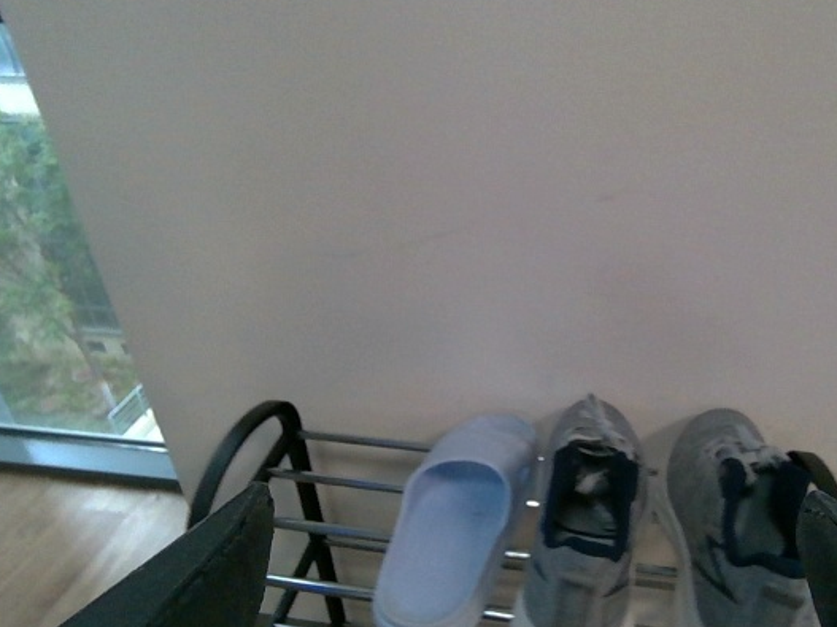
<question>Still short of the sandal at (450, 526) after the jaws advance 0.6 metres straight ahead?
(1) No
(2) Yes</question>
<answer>(1) No</answer>
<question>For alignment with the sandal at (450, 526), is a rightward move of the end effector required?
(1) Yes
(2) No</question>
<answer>(2) No</answer>
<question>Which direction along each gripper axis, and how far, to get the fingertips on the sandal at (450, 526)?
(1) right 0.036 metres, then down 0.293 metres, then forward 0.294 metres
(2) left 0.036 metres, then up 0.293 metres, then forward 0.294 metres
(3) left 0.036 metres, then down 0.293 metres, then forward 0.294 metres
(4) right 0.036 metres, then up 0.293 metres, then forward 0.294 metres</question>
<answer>(3) left 0.036 metres, then down 0.293 metres, then forward 0.294 metres</answer>
